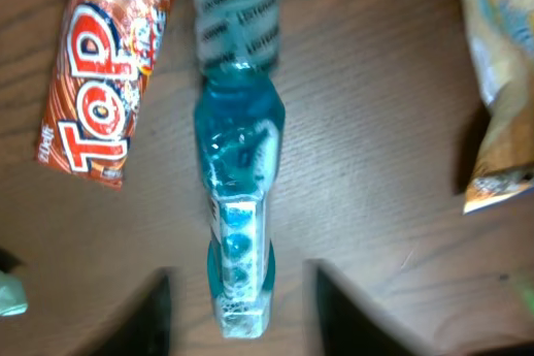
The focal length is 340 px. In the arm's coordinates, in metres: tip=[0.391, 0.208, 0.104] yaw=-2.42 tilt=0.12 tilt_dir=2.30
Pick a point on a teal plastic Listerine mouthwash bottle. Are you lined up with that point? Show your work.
Teal plastic Listerine mouthwash bottle: pixel (239, 111)
Where the gripper would land: (234, 125)
Gap right in the picture ≈ 0.003 m
Gap up in the picture ≈ 0.032 m
Picture right, in the arm's axes = (cos(yaw), sin(yaw)) = (cos(-2.42), sin(-2.42)) = (-0.751, -0.661)
Picture up, in the arm's axes = (-sin(yaw), cos(yaw)) = (0.661, -0.751)
Move = gap right × picture right + gap up × picture up = 0.003 × (-0.751, -0.661) + 0.032 × (0.661, -0.751) = (0.019, -0.026) m
Goal = tip + move = (0.391, 0.208) + (0.019, -0.026) = (0.410, 0.182) m
Distance to move = √(0.019² + (-0.026)²) = 0.032 m
Lined up (within 0.02 m)? 0.032 ≥ 0.02, so no
